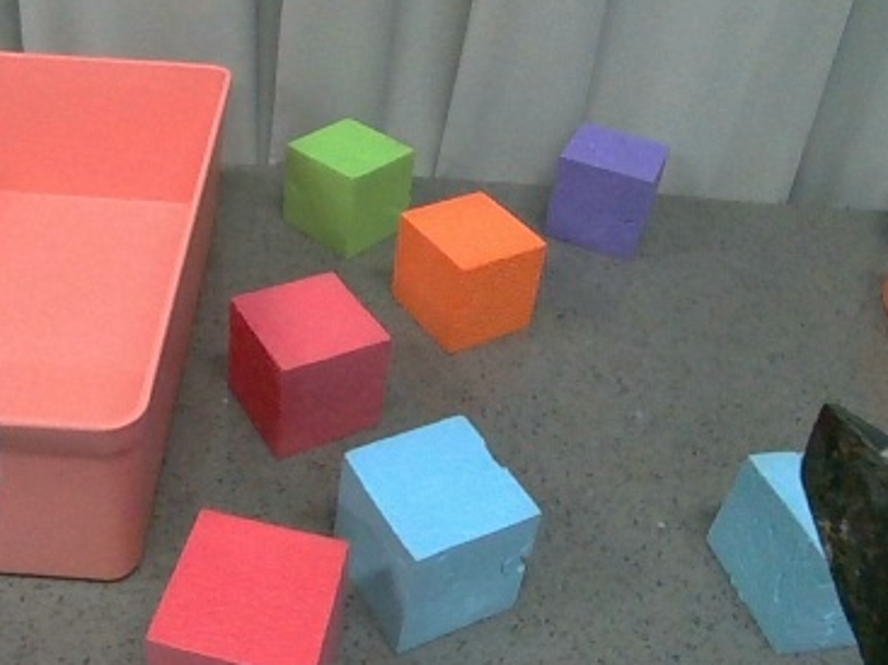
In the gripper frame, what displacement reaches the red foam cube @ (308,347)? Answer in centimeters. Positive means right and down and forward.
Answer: -0.7, 19.5, 29.3
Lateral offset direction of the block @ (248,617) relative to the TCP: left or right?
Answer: left
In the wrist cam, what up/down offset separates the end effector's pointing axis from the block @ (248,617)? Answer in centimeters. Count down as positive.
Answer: 20.6
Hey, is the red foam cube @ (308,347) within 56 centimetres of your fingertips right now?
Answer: yes
